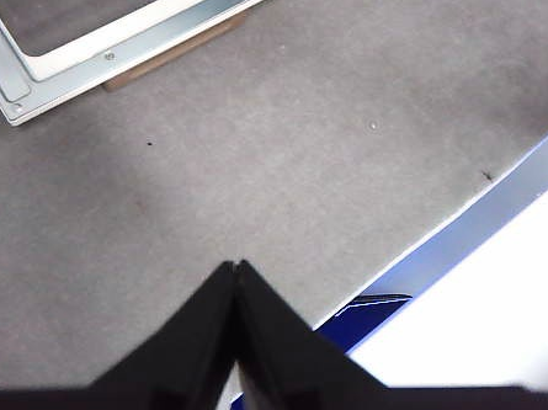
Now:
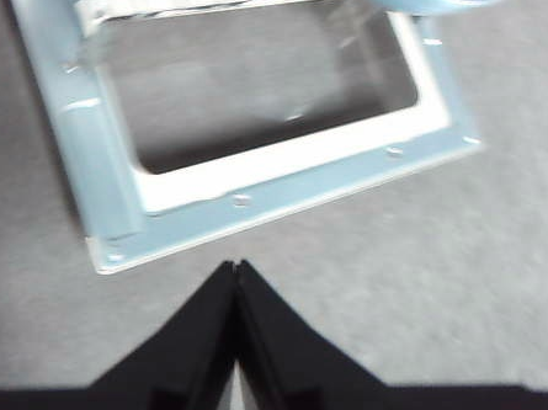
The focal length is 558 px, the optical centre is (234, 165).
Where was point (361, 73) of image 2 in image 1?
out of view
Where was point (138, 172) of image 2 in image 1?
[27, 57]
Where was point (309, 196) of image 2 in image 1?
[170, 38]
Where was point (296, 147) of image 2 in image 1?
[153, 8]
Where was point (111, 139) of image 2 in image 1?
[3, 41]
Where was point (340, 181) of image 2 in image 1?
[197, 21]
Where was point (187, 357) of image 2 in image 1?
on the gripper
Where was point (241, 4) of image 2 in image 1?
out of view
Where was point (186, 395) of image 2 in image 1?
on the gripper
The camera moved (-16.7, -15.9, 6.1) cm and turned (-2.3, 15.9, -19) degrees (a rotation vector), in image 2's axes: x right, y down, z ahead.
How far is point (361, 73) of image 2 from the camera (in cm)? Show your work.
Match in image 1: out of view, so can't triangulate
Depth by eye: about 43.2 cm
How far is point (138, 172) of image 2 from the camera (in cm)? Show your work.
Match in image 1: (27, 57)
Lens distortion: small
Without the rotation = (27, 57) rotated by (2.3, -15.9, 19) degrees = (-114, -84)
Shift in y = -84 - 172 = -256 px
Pixels from centre = -84 - 165 = -249 px
Depth = (focal length * move down - pixels from centre * move ahead) / shift = (558 * (-15.9) - (-249) * 6.1) / (-256) = (-8872.2 - (-1518.9)) / (-256) = -7353.3 / (-256) = 28.7 cm
